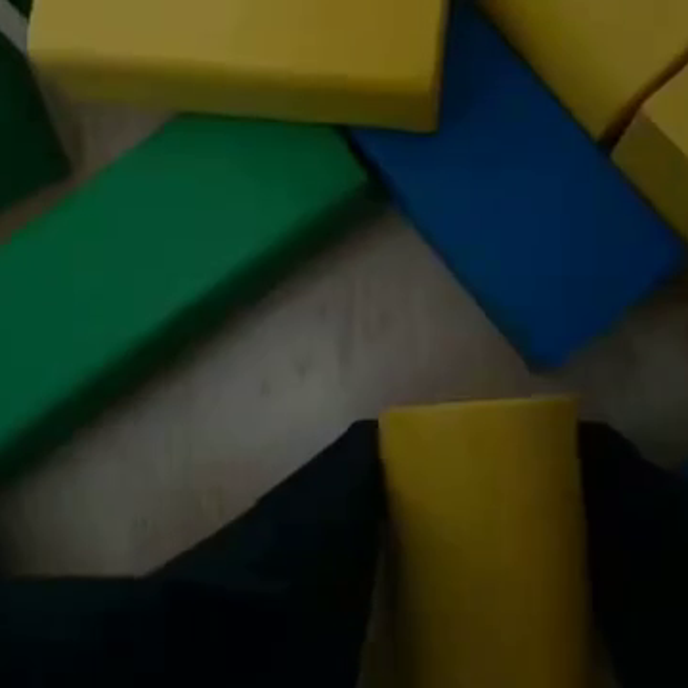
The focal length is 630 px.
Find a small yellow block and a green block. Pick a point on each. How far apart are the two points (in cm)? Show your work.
Small yellow block: pixel (322, 60), depth ~ 7.7 cm
Green block: pixel (12, 354), depth ~ 9.2 cm
Difference in the image plane ~ 6.1 cm
Depth difference = 9.2 - 7.7 = 1.5 cm
Distance = sqrt(difference in the image plane**2 + depth difference**2) = sqrt(6.1**2 + 1.5**2) = 6.3 cm
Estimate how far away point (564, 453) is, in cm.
8.8
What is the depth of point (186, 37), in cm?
7.8
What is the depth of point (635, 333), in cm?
10.2
